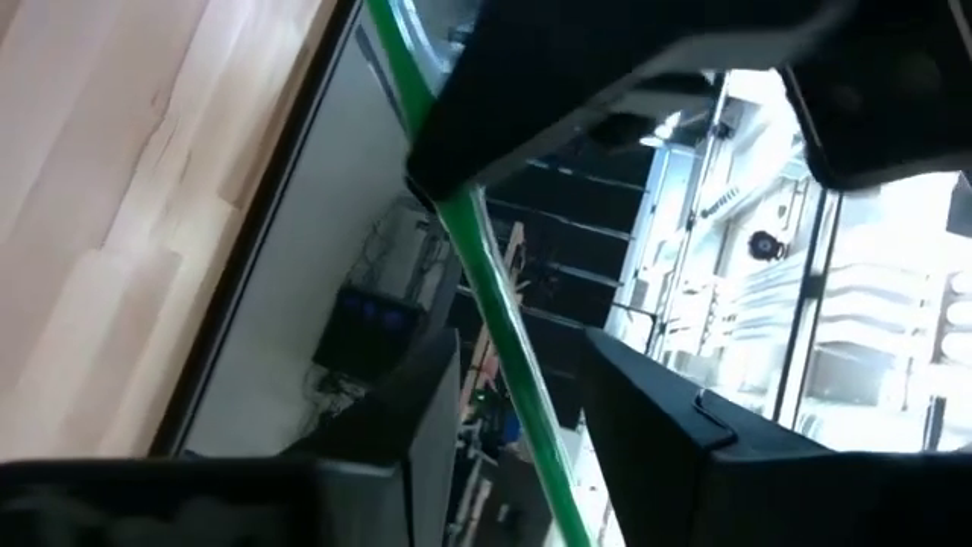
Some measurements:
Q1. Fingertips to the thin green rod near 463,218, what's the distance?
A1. The thin green rod near 463,218 is 1.3 inches away.

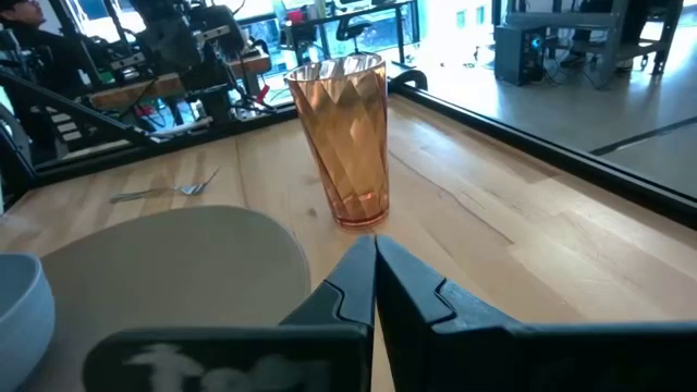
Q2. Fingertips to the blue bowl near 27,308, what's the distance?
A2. The blue bowl near 27,308 is 10.8 inches away.

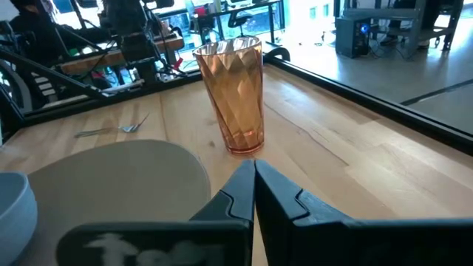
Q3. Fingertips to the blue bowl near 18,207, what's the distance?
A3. The blue bowl near 18,207 is 10.8 inches away.

